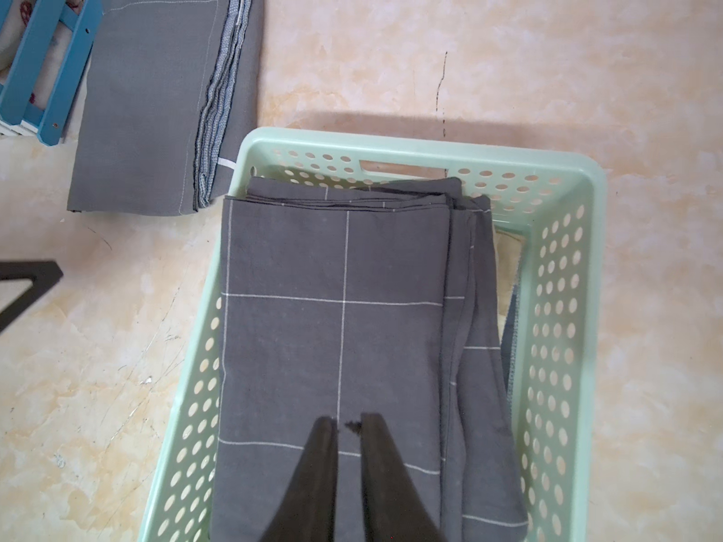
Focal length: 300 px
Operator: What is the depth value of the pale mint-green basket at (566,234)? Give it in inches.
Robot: 8.7 inches
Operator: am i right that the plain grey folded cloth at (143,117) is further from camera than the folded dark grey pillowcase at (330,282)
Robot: yep
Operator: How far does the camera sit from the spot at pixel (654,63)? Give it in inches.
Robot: 11.7 inches
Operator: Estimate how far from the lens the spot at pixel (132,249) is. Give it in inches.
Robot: 12.5 inches
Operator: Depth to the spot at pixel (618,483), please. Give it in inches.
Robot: 9.4 inches
